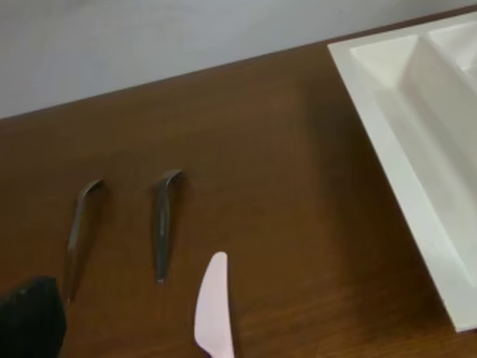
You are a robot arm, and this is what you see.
**Question:** Identify whether the pale plastic knife is left or right of the gripper in the image.
**Answer:** Left

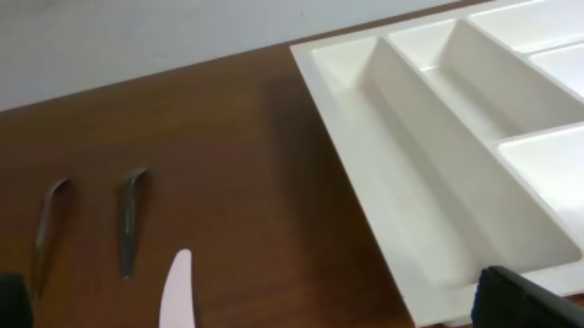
**Question:** Identify whether the pale plastic knife is left or right of the gripper in the image.
**Answer:** Left

